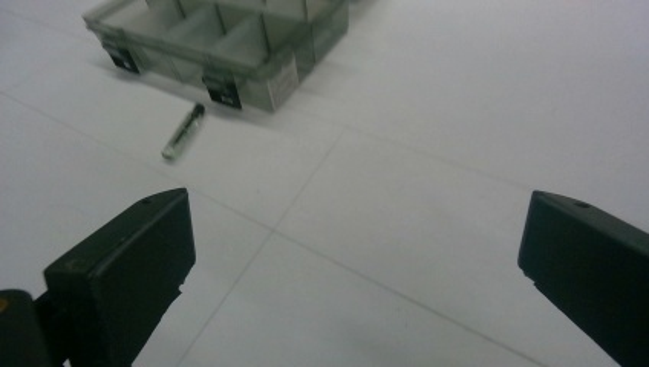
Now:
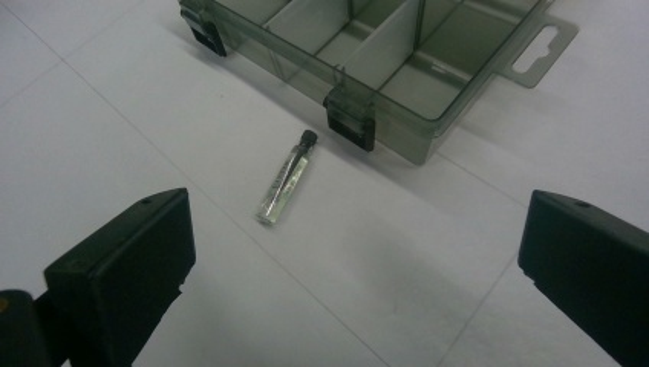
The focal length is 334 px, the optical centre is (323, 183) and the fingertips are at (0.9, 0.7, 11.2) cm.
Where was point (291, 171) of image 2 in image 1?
[187, 126]
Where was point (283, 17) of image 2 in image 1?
[173, 35]
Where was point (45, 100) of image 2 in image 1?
out of view
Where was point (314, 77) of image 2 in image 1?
[194, 64]
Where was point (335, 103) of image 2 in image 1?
[208, 77]
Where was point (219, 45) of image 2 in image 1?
[133, 65]
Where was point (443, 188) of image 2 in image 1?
[288, 123]
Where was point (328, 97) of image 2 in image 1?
[203, 75]
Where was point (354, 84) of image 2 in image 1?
[218, 63]
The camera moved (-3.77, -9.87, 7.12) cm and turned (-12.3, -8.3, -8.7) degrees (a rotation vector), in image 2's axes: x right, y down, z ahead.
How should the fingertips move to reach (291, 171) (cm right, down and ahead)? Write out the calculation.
Match in image 1: (187, 126)
Lens distortion: small
Corrected for the turn = (187, 126) rotated by (12.3, 8.3, 8.7) degrees = (249, 36)
Shift in y = 36 − 171 = -135 px
Pixels from centre = 36 − 183 = -147 px
Depth = (focal length × move down − pixels from centre × move ahead) / shift = (334 × (-9.87) − (-147) × 7.12) / (-135) = (-3296.58 − (-1046.64)) / (-135) = -2249.94 / (-135) = 16.7 cm
Right of the camera = (x − centre x) × depth / focal length = (291 − 323) × 16.7 / 334 = -1.6 cm
Down from the camera = (y − centre y) × depth / focal length = (171 − 183) × 16.7 / 334 = -0.6 cm
From the fingertips = (right, down, depth) − fingertips = (-1.6, -0.6, 16.7) − (0.9, 0.7, 11.2) = (-2.5, -1.3, 5.5) cm
Between the fingers? no
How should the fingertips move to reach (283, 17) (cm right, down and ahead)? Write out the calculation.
Match in image 1: (173, 35)
Lens distortion: small
Corrected for the turn = (173, 35) rotated by (12.3, 8.3, 8.7) degrees = (243, -71)
Shift in y = -71 − 17 = -88 px
Pixels from centre = -71 − 183 = -254 px
Depth = (focal length × move down − pixels from centre × move ahead) / shift = (334 × (-9.87) − (-254) × 7.12) / (-88) = (-3296.58 − (-1808.48)) / (-88) = -1488.1 / (-88) = 16.9 cm
Right of the camera = (x − centre x) × depth / focal length = (283 − 323) × 16.9 / 334 = -2.0 cm
Down from the camera = (y − centre y) × depth / focal length = (17 − 183) × 16.9 / 334 = -8.4 cm
From the fingertips = (right, down, depth) − fingertips = (-2.0, -8.4, 16.9) − (0.9, 0.7, 11.2) = (-2.9, -9.1, 5.7) cm
Between the fingers? no
